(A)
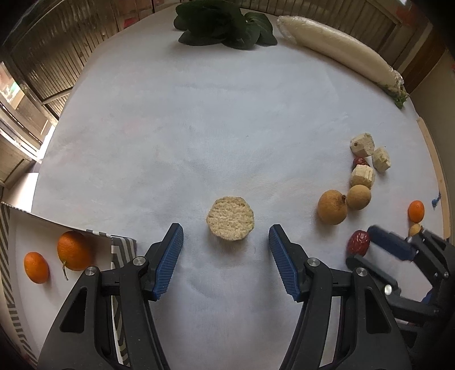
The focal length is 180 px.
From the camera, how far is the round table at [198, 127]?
around 0.152 meters
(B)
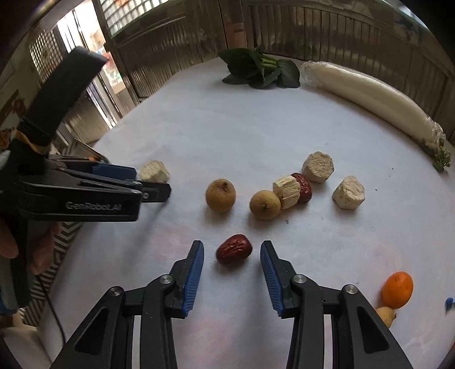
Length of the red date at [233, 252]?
around 0.027 meters
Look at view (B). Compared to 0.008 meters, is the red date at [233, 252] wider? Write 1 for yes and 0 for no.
1
